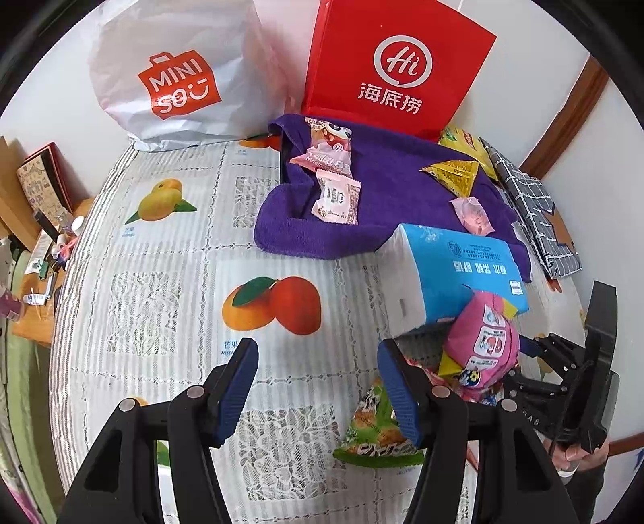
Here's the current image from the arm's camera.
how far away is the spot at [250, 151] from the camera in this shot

~28.4 cm

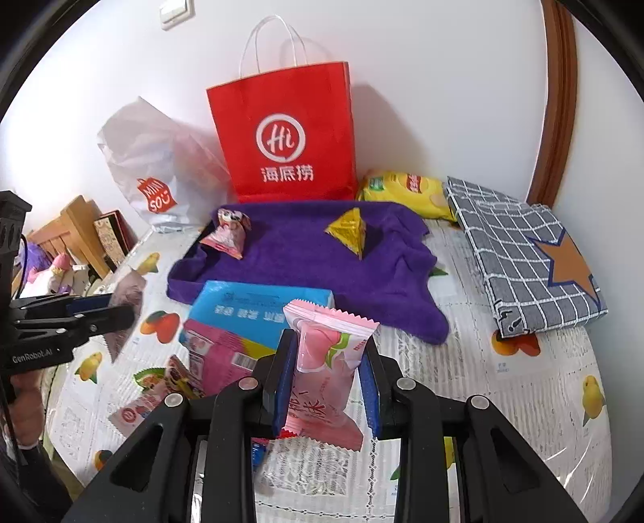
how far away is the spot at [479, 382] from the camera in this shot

~20.9 cm

